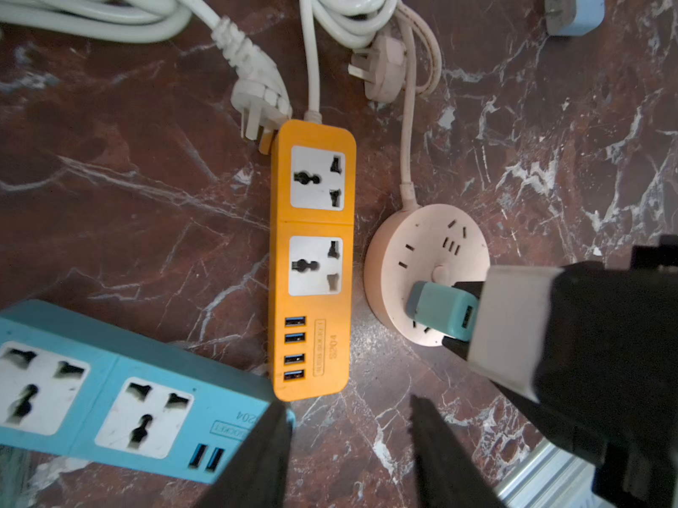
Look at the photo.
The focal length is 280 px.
Find which of the spot at <624, 228> and the spot at <102, 456> lies farther from the camera. Answer: the spot at <624, 228>
camera to the spot at <277, 279> distance pls Answer: about 17 cm
Determine whether the spot at <29, 112> is positioned at a distance of less than 30 cm from the camera. True or false? Answer: true
Tell me the distance between the spot at <226, 350> and the spot at <193, 175>. Answer: about 11 cm
Find the depth of the spot at <226, 350>. Answer: about 19 cm
I'd like the distance from the camera to the spot at <193, 175>. Answer: about 18 cm
